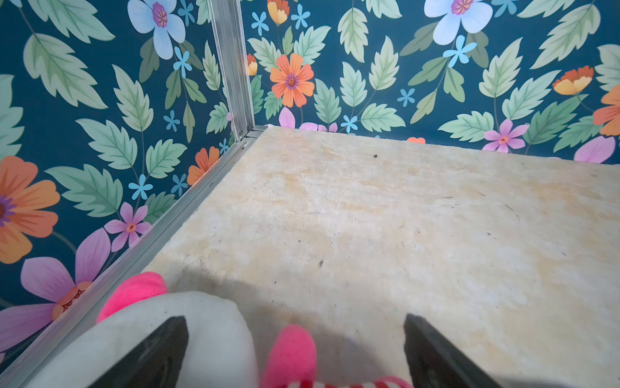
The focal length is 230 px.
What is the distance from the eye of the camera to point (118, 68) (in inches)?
9.72

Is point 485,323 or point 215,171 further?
point 215,171

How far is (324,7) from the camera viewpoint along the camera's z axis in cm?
34.9

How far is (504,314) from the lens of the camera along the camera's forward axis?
191 mm

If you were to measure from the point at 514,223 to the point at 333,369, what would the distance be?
0.836ft

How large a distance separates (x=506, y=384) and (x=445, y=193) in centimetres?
19.8

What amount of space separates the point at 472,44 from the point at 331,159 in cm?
24.5

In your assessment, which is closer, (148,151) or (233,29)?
(148,151)

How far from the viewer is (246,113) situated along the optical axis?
0.453 meters

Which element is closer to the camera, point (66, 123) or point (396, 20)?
point (66, 123)

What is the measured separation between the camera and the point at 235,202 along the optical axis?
0.971 feet

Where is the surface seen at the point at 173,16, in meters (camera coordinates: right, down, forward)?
(-0.183, -0.223, 0.302)

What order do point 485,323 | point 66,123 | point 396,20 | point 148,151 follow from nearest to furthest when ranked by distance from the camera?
point 485,323 < point 66,123 < point 148,151 < point 396,20

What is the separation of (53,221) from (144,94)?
0.163 m

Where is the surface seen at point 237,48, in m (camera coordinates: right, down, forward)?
(-0.128, -0.238, 0.399)

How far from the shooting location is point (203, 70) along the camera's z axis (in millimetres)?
368

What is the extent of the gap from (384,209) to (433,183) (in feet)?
0.323

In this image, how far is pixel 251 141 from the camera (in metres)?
0.434

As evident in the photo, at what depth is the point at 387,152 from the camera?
393 mm

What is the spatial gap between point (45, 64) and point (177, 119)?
0.484ft

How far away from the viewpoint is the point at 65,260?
0.223 metres

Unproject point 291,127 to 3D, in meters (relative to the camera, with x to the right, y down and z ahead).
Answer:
(-0.040, -0.126, 0.467)

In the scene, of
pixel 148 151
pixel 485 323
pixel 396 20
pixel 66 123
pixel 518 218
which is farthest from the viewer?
pixel 396 20
